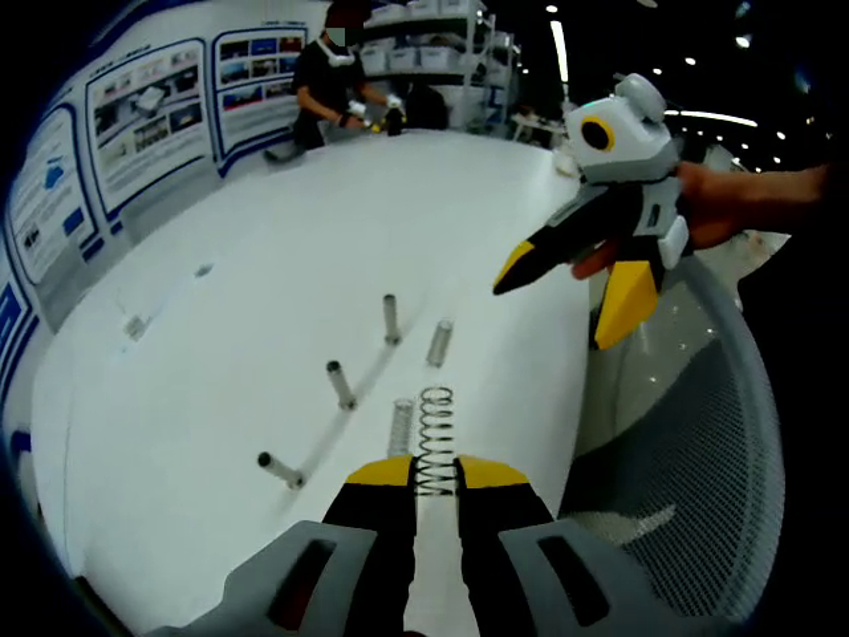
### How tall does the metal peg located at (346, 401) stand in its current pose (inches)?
2.3 inches

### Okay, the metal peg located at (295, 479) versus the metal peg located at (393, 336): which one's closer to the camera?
the metal peg located at (295, 479)

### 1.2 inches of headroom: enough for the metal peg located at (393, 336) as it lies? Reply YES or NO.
NO

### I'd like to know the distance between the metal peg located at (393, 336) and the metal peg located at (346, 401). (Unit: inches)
3.3 inches

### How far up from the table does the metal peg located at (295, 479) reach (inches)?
2.3 inches

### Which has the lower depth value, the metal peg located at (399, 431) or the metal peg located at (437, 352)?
the metal peg located at (399, 431)

